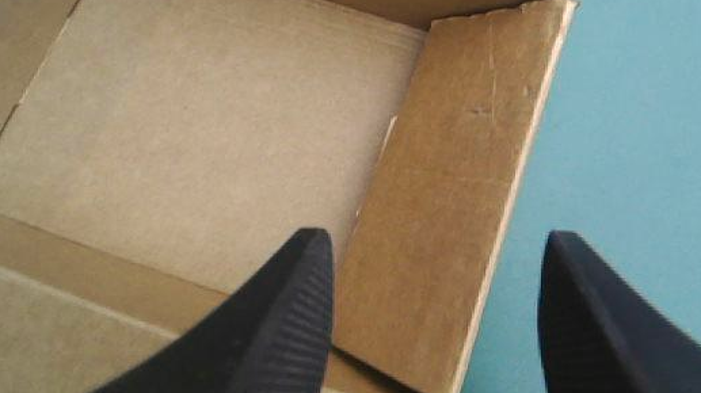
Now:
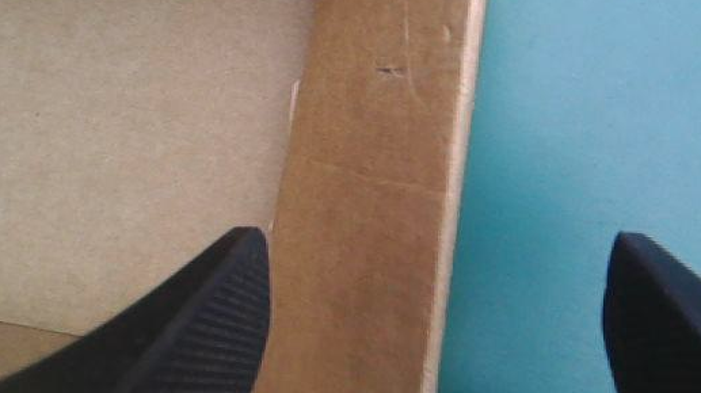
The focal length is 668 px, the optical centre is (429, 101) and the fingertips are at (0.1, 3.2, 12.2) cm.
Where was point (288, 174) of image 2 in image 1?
[378, 177]
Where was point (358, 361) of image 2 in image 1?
[429, 288]
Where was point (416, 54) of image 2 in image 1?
[501, 102]
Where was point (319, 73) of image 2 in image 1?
[416, 112]
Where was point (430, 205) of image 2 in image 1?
[500, 190]
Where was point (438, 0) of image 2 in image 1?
[522, 71]
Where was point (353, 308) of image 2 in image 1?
[428, 257]
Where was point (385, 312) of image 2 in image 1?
[456, 256]
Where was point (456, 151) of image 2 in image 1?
[522, 159]
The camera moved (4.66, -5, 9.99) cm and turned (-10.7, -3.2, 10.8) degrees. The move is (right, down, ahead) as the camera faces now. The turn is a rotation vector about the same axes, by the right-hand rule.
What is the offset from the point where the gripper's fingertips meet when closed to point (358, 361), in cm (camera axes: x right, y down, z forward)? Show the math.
Match in image 1: (429, 288)
Lens distortion: small
Without the rotation = (429, 288) rotated by (10.7, 3.2, -10.8) degrees = (488, 153)
Shift in y = 153 - 361 = -208 px
Pixels from centre = 153 - 101 = 52 px
Depth = (focal length · move down - pixels from centre · move ahead) / shift = (668 · (-5) - 52 · 9.99) / (-208) = (-3340 - 519.48) / (-208) = -3859.48 / (-208) = 18.6 cm
Right of the camera = (x - centre x) · depth / focal length = (358 - 429) · 18.6 / 668 = -2.0 cm
Down from the camera = (y - centre y) · depth / focal length = (361 - 101) · 18.6 / 668 = 7.2 cm
Offset = (right, down, depth) - fingertips = (-2.0, 7.2, 18.6) - (0.1, 3.2, 12.2) = (-2.1, 4.0, 6.4) cm
Would the fingertips close on that exact spot? no
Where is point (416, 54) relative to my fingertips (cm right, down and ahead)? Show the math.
Match in image 1: (501, 102)
Lens distortion: small
Without the rotation = (501, 102) rotated by (10.7, 3.2, -10.8) degrees = (528, -42)
Shift in x = 528 - 416 = 112 px
Pixels from centre = 528 - 429 = 99 px
Depth = (focal length · move right - pixels from centre · move ahead) / shift = (668 · 4.66 - 99 · 9.99) / 112 = (3112.88 - 989.01) / 112 = 2123.87 / 112 = 19.0 cm
Right of the camera = (x - centre x) · depth / focal length = (416 - 429) · 19.0 / 668 = -0.4 cm
Down from the camera = (y - centre y) · depth / focal length = (54 - 101) · 19.0 / 668 = -1.3 cm
Offset = (right, down, depth) - fingertips = (-0.4, -1.3, 19.0) - (0.1, 3.2, 12.2) = (-0.5, -4.5, 6.8) cm
Would the fingertips close on that exact spot? no
